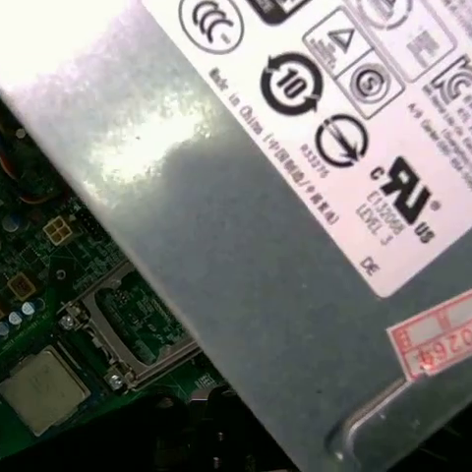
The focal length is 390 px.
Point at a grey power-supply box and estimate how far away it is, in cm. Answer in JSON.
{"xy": [308, 197], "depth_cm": 4.3}
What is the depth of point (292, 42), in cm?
4.2
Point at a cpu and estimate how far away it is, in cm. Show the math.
Pixel: (42, 391)
Edge pixels: (20, 361), (67, 419)
Apparent size = √((67 - 20)² + (419 - 361)²) = 75 px
True size ≈ 3.4 cm
Depth = focal length · true size / apparent size = 390 · 3.4 / 75 = 17.7 cm
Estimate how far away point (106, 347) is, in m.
0.181
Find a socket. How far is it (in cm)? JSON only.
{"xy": [137, 328], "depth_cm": 18.5}
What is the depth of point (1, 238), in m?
0.181
